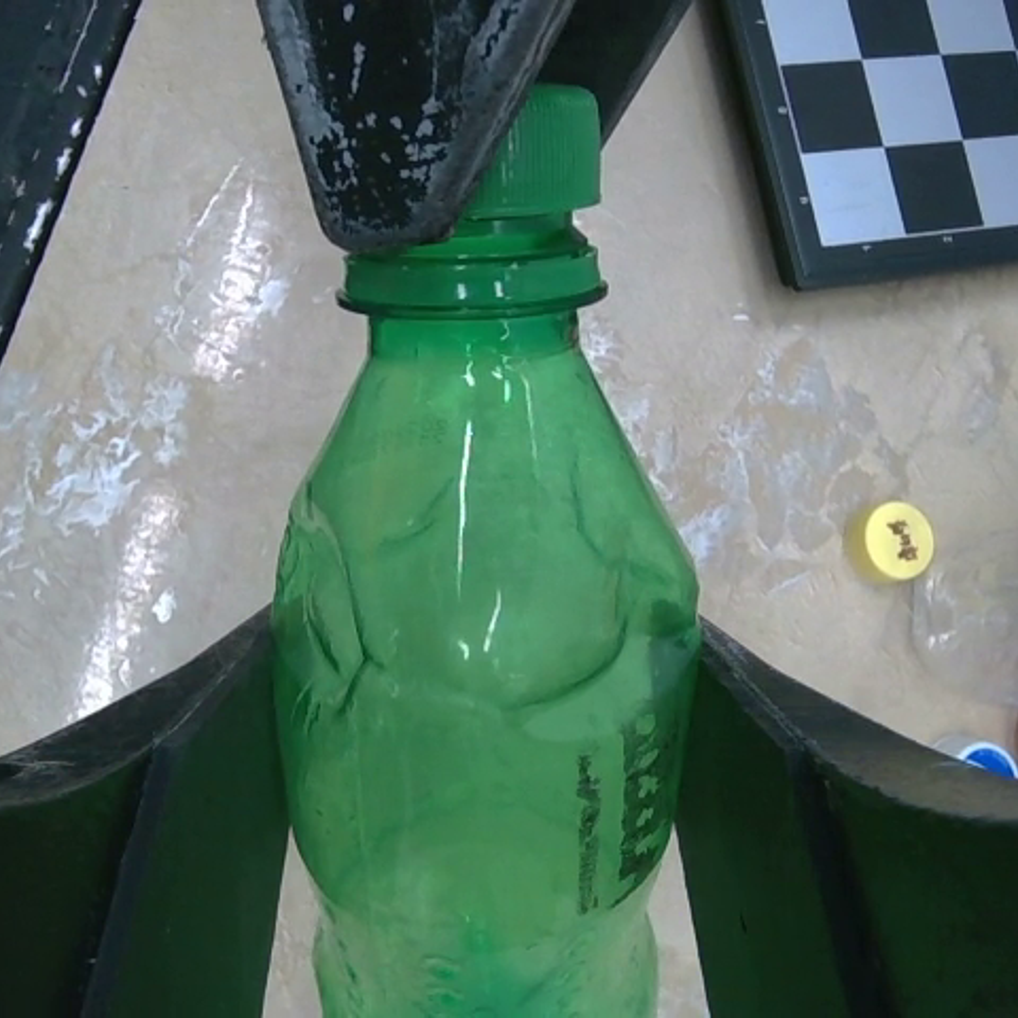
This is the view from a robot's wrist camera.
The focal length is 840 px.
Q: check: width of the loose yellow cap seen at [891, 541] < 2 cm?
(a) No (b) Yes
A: a
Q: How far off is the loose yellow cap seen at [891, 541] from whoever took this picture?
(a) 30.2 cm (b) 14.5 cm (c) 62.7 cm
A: a
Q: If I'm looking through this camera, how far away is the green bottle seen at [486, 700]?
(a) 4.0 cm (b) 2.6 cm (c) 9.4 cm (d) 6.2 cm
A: c
